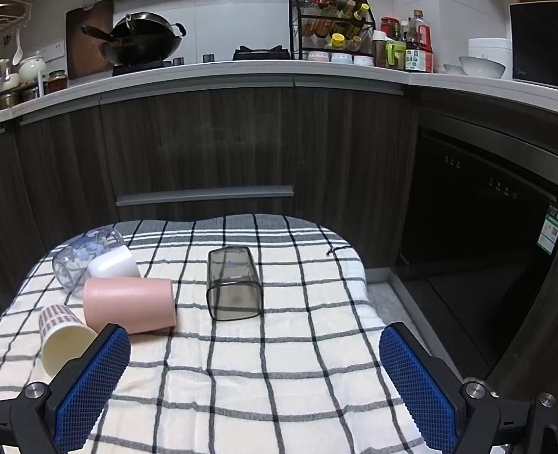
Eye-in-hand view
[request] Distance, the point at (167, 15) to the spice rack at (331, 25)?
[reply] 74.7 cm
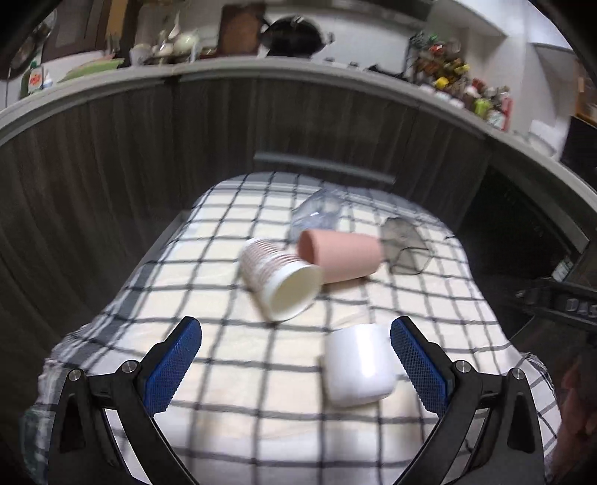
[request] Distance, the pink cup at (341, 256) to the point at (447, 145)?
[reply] 82.2 cm
